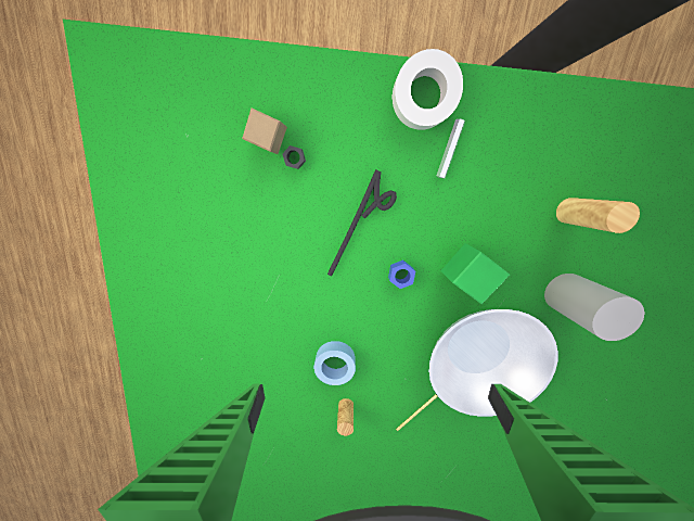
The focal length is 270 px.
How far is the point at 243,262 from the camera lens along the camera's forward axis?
0.304 m

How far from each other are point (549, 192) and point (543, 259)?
0.073 metres

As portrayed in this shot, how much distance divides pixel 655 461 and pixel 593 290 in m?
0.339

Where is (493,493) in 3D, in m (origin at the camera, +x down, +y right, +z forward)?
(0.347, 0.219, 0.397)

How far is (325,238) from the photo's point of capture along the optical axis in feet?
0.964

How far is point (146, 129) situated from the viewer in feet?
0.875

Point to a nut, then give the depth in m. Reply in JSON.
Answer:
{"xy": [403, 280], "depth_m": 0.300}

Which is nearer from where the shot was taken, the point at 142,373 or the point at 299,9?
the point at 142,373

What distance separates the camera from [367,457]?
1.256 ft

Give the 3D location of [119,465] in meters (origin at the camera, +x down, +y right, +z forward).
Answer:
(1.077, -1.197, 1.404)

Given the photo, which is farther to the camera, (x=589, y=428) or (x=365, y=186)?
(x=589, y=428)

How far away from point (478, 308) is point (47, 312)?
1.691 m

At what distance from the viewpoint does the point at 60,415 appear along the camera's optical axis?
51.88 inches

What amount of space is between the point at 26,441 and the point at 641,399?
7.857 ft

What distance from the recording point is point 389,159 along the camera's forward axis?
26.9 centimetres

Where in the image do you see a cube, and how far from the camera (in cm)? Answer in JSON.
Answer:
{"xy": [474, 272], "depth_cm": 26.0}

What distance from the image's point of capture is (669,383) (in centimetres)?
33.7

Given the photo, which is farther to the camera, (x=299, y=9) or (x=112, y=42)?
(x=299, y=9)

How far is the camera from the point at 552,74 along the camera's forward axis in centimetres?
24.6
